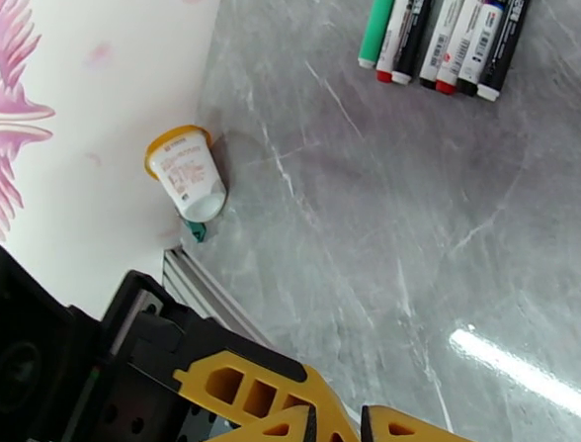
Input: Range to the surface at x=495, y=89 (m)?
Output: ~0.226 m.
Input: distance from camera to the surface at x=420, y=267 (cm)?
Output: ~29.1 cm.
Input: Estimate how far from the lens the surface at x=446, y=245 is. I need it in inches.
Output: ~10.7 in.
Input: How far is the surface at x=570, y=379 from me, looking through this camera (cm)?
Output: ~19.3 cm.
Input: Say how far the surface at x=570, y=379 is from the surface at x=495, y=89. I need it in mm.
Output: ~185 mm.
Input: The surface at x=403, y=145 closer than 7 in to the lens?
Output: No.
